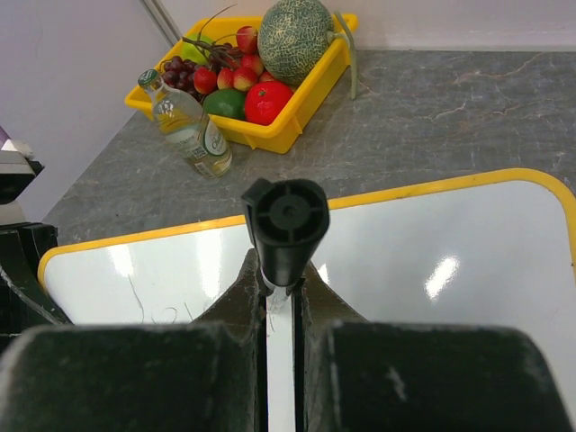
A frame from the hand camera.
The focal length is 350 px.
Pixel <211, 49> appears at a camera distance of 56.1 centimeters.
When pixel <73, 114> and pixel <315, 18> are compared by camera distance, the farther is pixel <73, 114>.
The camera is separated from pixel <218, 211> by 49.2 centimeters.
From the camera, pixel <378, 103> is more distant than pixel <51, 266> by 22.6 centimeters.
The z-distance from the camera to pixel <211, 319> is 8.1 centimeters.
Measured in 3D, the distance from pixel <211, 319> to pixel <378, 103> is 47.2 centimeters.
